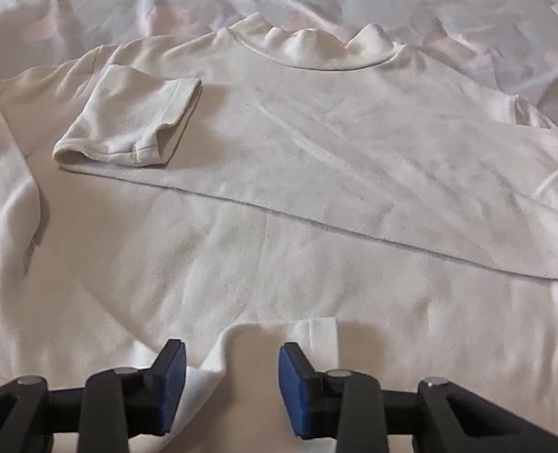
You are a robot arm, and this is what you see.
Depth estimate for pixel 186,35, please. 40.1 centimetres
Along the viewing direction, how far away is pixel 529,249? 27.0 centimetres
depth from camera for pixel 528,394 21.6 centimetres
please estimate depth for pixel 153,101 31.8 centimetres
From the camera, how far is pixel 387,181? 29.8 centimetres
How far is pixel 153,101 away from pixel 186,35? 12.6 centimetres
Please tell me the depth of pixel 547,166 as seen from the camera. 29.9 centimetres
Depth to pixel 166,186, please. 28.6 centimetres
